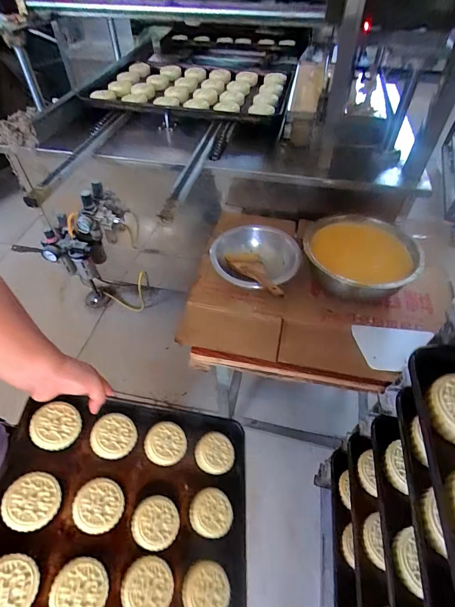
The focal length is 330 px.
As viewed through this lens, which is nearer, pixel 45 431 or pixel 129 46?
pixel 45 431

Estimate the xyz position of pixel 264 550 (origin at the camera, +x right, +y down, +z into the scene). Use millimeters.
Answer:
(102, 669, 904)

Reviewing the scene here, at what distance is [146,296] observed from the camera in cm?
138.1

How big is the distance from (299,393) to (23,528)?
2.835 feet

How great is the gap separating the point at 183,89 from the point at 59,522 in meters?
1.128

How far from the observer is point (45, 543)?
47.0 cm

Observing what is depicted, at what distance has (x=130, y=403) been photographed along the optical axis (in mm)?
602

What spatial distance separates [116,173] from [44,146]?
7.66 inches

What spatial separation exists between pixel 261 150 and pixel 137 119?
1.200ft

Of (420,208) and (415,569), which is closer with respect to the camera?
(415,569)

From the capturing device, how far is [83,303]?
1.392m

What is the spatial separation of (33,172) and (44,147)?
10.3 centimetres

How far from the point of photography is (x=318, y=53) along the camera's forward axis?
147.7 cm

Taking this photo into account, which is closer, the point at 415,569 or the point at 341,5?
the point at 415,569

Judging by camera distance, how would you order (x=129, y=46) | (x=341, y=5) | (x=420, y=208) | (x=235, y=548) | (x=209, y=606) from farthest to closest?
(x=420, y=208) > (x=129, y=46) > (x=341, y=5) > (x=235, y=548) > (x=209, y=606)

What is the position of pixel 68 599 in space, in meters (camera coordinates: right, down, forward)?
(-0.208, 0.386, 0.436)

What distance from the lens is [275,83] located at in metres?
1.007

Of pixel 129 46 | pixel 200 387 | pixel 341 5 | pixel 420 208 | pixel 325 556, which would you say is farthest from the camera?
pixel 420 208

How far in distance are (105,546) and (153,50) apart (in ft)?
6.362

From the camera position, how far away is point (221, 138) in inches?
35.58

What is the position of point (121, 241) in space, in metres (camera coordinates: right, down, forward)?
(-0.341, -0.200, 1.070)

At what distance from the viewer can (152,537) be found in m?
0.515

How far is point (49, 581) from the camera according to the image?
0.450 meters
